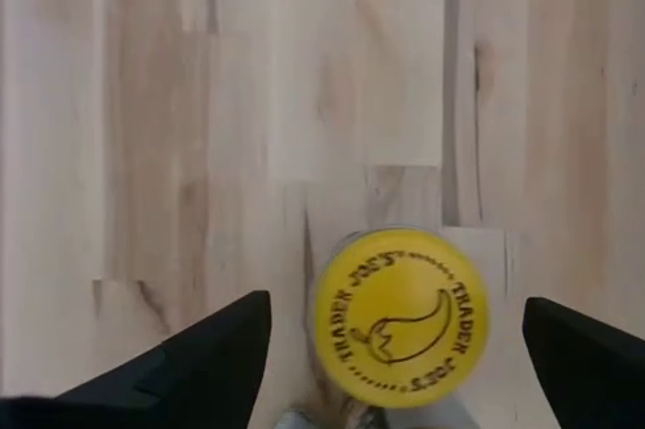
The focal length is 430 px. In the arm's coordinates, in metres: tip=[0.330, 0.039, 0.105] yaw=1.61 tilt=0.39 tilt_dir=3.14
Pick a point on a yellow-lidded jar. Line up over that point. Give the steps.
Yellow-lidded jar: pixel (400, 317)
Spot straight below the gripper: (401, 311)
Gap right in the image ≈ 0.000 m
Gap up in the image ≈ -0.002 m
Image right, in the arm's axes = (cos(yaw), sin(yaw)) = (cos(1.61), sin(1.61)) = (-0.039, 0.999)
Image up, in the arm's axes = (-sin(yaw), cos(yaw)) = (-0.999, -0.039)
Move = gap right × image right + gap up × image up = 0.000 × (-0.039, 0.999) + (-0.002) × (-0.999, -0.039) = (0.002, 0.000) m
Target = tip + move = (0.330, 0.039) + (0.002, 0.000) = (0.332, 0.039) m
Length of the move = √(0.002² + 0.000²) = 0.002 m
Lined up before the move (within 0.02 m)? 0.002 < 0.02, so yes
